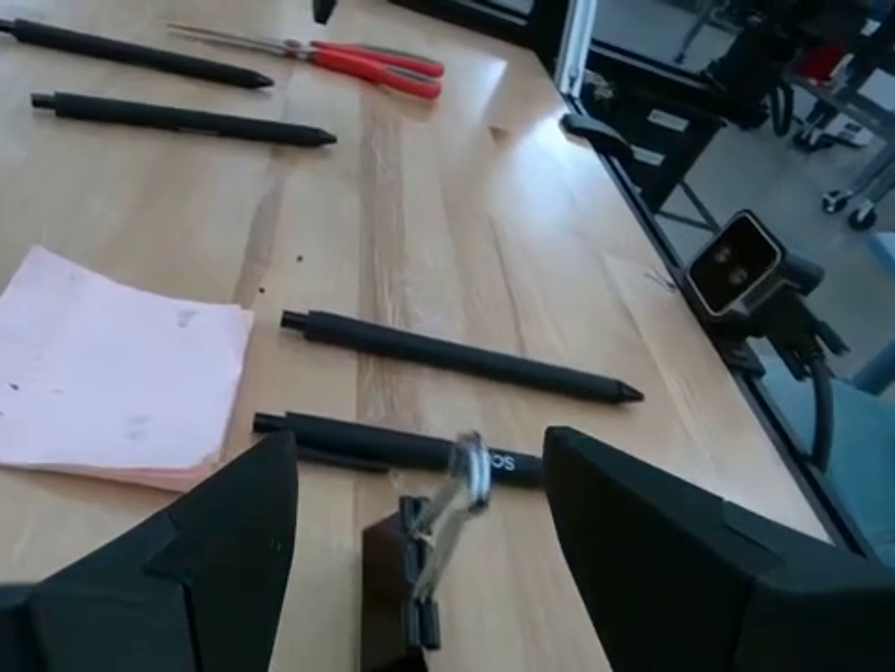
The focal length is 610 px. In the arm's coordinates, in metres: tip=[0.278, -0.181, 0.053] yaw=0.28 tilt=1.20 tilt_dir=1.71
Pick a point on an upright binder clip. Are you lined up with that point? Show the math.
Upright binder clip: pixel (433, 549)
Going straight down, the gripper lands at: (314, 596)
Error right in the image: about 0.011 m
Error up in the image: about -0.008 m, after correcting for the viewing angle (in raw pixels, the point is above the landing spot)
Image right, in the arm's axes = (cos(yaw), sin(yaw)) = (cos(0.28), sin(0.28)) = (0.961, 0.276)
Image up, in the arm's axes = (-sin(yaw), cos(yaw)) = (-0.276, 0.961)
Move = error right * image right + error up * image up = 0.011 * (0.961, 0.276) + (-0.008) * (-0.276, 0.961) = (0.013, -0.005) m
Goal = tip + move = (0.278, -0.181) + (0.013, -0.005) = (0.291, -0.186) m
Distance to move = sqrt(0.013^2 + (-0.005)^2) = 0.014 m
Lined up (within 0.02 m)? 0.014 < 0.02, so yes
